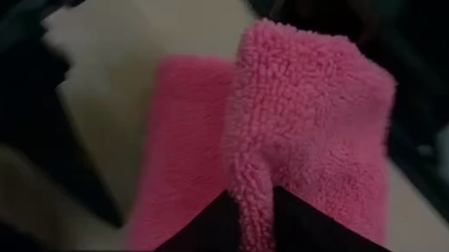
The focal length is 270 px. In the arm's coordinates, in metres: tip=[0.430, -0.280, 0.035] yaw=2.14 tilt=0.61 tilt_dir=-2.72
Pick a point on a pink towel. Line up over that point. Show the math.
Pink towel: pixel (300, 144)
Spot straight below the gripper: (259, 201)
Gap right in the picture: about 0.013 m
Gap up in the picture: about 0.020 m
Picture right, in the arm's axes = (cos(yaw), sin(yaw)) = (cos(2.14), sin(2.14)) = (-0.539, 0.842)
Picture up, in the arm's axes = (-sin(yaw), cos(yaw)) = (-0.842, -0.539)
Move = gap right * picture right + gap up * picture up = 0.013 * (-0.539, 0.842) + 0.020 * (-0.842, -0.539) = (-0.024, 0.000) m
New position = tip + move = (0.430, -0.280) + (-0.024, 0.000) = (0.406, -0.280) m
Length of the move = sqrt((-0.024)^2 + 0.000^2) = 0.024 m
Already lined up (within 0.02 m)? 0.024 >= 0.02, so no
